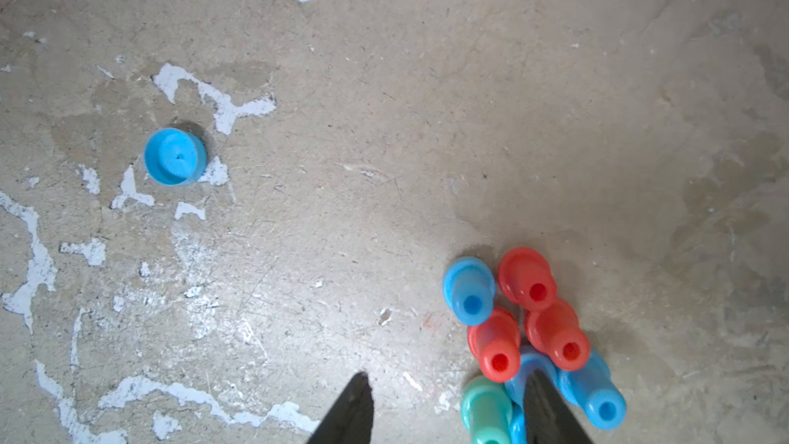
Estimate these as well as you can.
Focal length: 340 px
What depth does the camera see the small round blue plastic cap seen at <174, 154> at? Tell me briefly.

The depth of the small round blue plastic cap seen at <174, 154> is 0.172 meters.

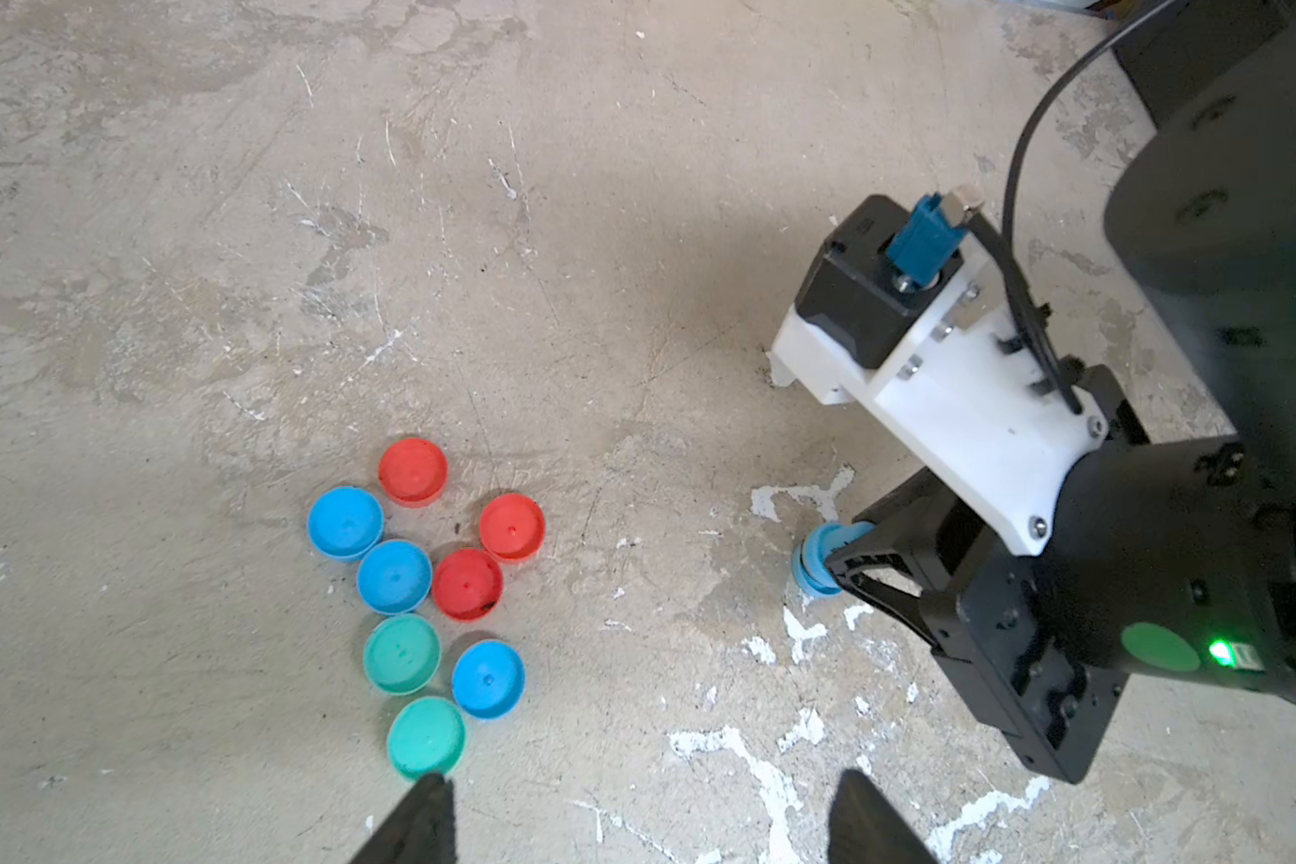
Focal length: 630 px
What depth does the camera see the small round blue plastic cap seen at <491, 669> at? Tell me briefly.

The depth of the small round blue plastic cap seen at <491, 669> is 0.235 meters.

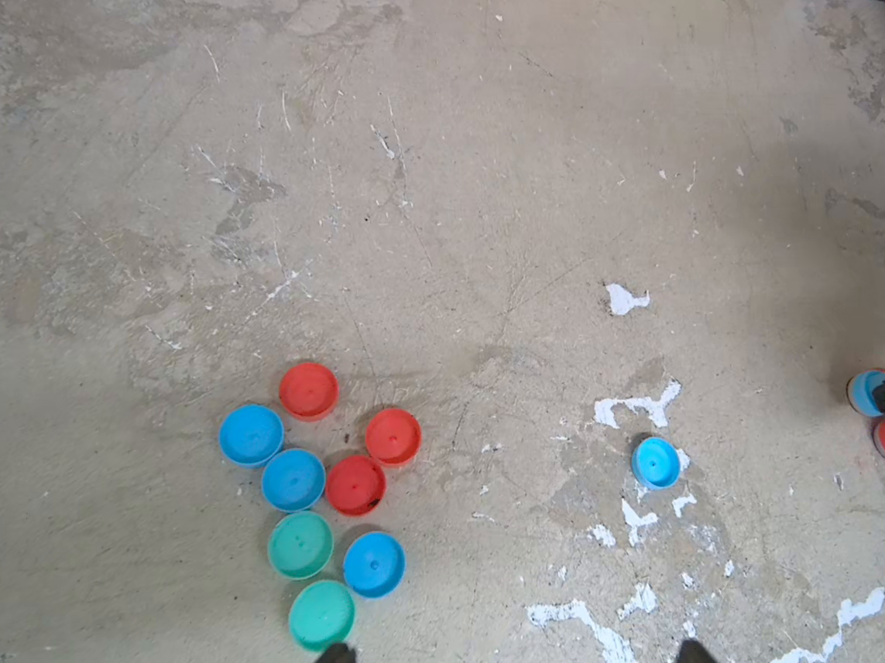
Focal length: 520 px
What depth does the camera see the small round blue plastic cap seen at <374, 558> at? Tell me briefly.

The depth of the small round blue plastic cap seen at <374, 558> is 0.230 meters.

